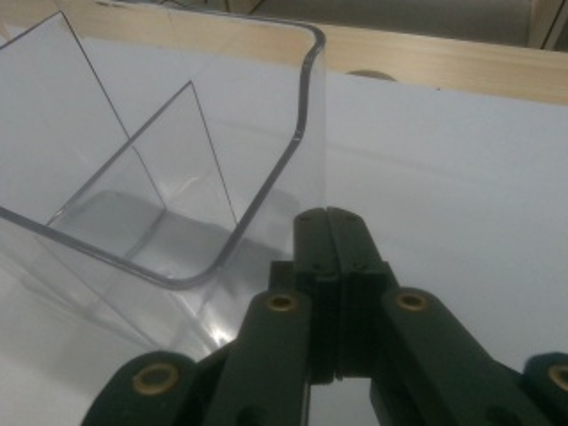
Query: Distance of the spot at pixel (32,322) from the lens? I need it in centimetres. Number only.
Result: 16.2
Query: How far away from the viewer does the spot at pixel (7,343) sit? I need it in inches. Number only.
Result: 6.2
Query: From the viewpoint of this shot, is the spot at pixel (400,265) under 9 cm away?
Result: no
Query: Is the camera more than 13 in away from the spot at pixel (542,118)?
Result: no
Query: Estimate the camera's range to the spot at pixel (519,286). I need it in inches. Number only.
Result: 6.0
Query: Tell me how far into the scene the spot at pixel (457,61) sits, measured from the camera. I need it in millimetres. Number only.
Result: 287
